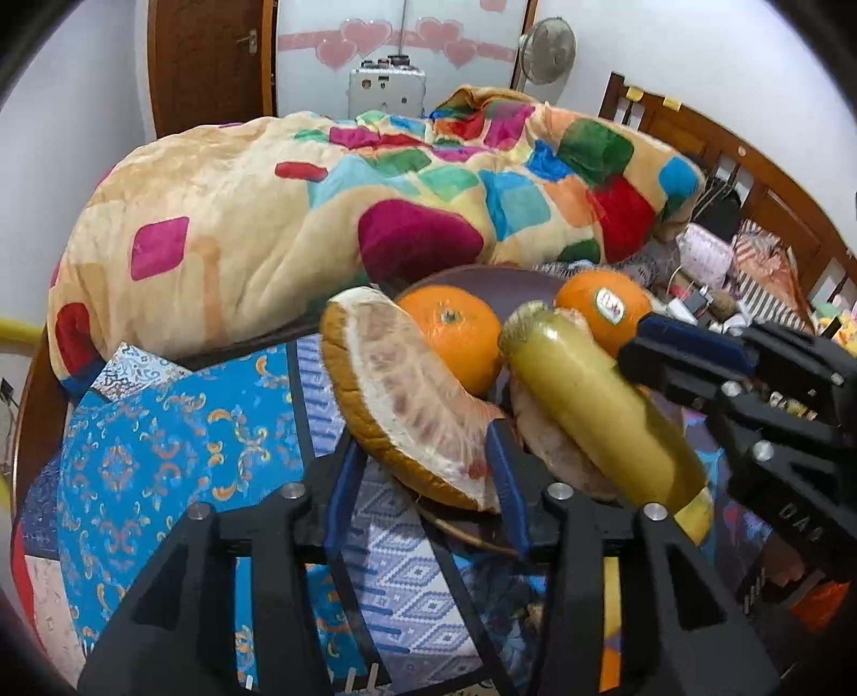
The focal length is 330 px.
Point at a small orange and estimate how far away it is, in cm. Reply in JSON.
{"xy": [459, 327], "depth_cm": 14.4}
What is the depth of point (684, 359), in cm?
9.0
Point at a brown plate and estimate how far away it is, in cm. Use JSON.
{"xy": [504, 288], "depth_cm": 22.3}
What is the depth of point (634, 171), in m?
0.447
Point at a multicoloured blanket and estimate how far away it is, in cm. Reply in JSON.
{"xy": [215, 233], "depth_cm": 30.7}
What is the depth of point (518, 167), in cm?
52.0
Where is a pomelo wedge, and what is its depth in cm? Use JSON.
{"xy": [406, 409], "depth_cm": 10.2}
